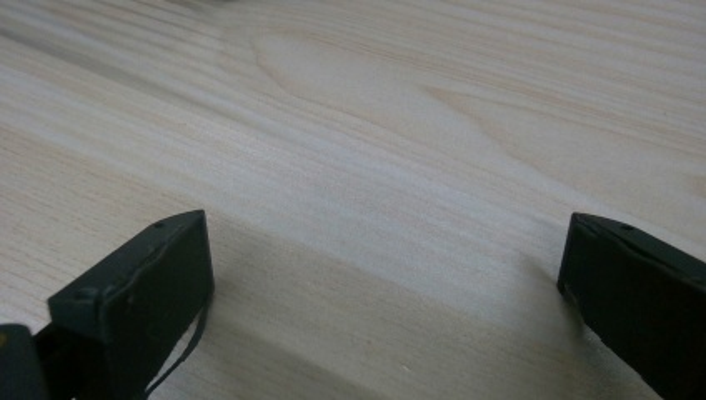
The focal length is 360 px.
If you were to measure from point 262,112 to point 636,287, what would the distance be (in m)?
0.112

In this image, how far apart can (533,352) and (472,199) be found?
4.4cm

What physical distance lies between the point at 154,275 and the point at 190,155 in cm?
6.2

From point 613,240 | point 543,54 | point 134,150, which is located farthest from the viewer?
point 543,54

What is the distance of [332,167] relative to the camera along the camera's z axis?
11.5 cm

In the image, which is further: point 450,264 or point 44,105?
point 44,105

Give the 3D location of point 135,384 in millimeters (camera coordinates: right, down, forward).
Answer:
(-37, 31, 61)

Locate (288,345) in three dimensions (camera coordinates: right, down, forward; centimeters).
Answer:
(-1.6, 3.7, 9.1)

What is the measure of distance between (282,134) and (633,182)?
113 mm

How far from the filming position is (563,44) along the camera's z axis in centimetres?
14.1

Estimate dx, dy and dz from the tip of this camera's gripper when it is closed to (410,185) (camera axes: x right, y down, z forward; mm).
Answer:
(9, -11, -1)

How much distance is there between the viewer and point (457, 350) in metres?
0.090

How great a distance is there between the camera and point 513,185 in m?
0.112

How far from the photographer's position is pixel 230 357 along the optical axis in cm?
8.9

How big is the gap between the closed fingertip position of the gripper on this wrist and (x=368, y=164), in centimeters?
1.8

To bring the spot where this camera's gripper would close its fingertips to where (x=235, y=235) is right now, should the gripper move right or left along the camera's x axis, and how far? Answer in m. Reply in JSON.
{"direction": "left", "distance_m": 0.042}

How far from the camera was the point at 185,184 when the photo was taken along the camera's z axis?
4.42 inches

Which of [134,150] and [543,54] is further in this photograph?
[543,54]

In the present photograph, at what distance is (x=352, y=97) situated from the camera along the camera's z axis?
12.8 cm

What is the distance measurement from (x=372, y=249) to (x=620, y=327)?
0.058 meters

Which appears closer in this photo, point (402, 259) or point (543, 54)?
point (402, 259)

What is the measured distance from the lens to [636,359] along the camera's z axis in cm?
6.5

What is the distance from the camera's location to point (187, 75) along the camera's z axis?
133mm

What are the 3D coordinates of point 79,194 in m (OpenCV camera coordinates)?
(-0.084, -0.002, 0.111)

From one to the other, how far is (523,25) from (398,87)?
2.47 inches

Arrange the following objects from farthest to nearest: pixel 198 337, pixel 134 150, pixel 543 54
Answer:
pixel 543 54
pixel 134 150
pixel 198 337

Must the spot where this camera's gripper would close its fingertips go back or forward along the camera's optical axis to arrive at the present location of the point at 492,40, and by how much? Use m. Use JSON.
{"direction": "forward", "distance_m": 0.029}
